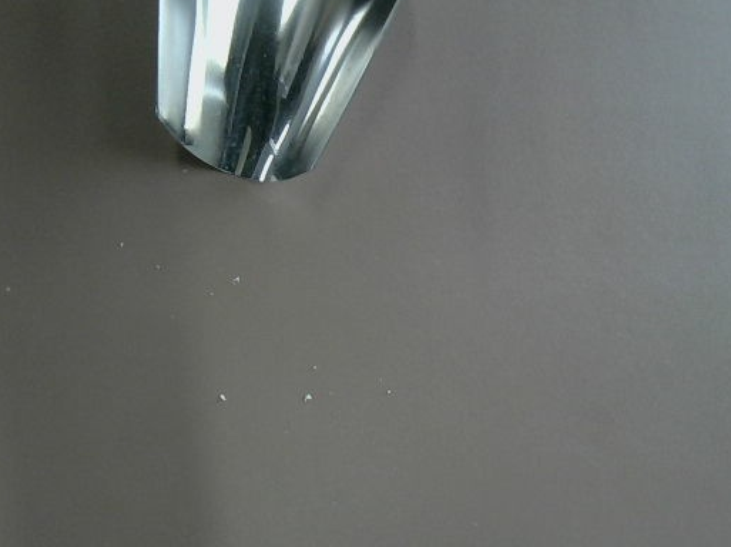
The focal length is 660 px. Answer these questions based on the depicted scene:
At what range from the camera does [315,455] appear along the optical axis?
12.20 inches

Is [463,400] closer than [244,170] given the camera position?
No

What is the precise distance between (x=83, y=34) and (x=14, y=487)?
0.678 ft

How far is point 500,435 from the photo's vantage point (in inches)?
12.38

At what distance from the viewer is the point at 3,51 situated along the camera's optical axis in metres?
0.29

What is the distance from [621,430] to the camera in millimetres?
318

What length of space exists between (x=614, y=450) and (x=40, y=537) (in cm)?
27.6

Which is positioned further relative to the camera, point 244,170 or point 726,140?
point 726,140

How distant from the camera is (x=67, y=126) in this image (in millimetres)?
294

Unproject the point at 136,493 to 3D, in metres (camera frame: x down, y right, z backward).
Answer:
(0.103, -0.107, -0.306)

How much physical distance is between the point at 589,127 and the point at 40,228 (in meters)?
0.25

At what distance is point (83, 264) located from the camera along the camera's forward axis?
298mm

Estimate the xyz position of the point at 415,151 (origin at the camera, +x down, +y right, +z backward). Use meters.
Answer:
(-0.056, 0.023, -0.303)

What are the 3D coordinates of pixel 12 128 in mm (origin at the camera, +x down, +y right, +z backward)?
(-63, -155, -293)

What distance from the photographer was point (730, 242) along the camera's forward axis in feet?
1.03

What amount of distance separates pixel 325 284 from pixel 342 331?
0.02 m

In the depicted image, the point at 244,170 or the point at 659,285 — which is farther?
the point at 659,285

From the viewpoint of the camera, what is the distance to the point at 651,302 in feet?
1.03

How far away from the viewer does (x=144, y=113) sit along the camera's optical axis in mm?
295

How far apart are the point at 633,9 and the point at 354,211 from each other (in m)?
0.16

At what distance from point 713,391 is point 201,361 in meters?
0.25
